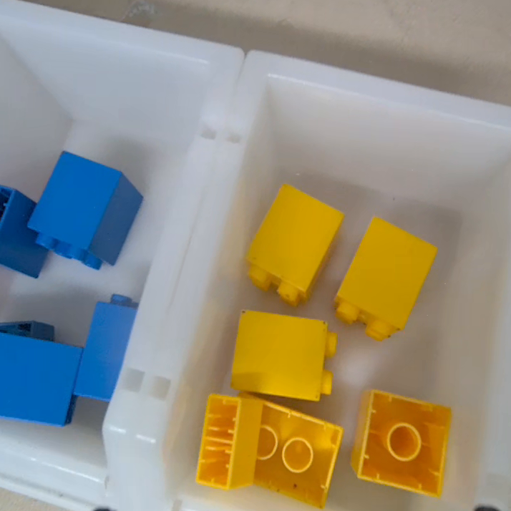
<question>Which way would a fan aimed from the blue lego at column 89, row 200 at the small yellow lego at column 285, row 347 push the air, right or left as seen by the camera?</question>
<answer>Right.</answer>
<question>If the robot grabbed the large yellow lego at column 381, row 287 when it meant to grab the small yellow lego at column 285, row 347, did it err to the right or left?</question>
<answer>Right.</answer>
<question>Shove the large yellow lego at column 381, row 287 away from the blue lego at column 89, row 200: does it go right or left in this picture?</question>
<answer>Right.</answer>
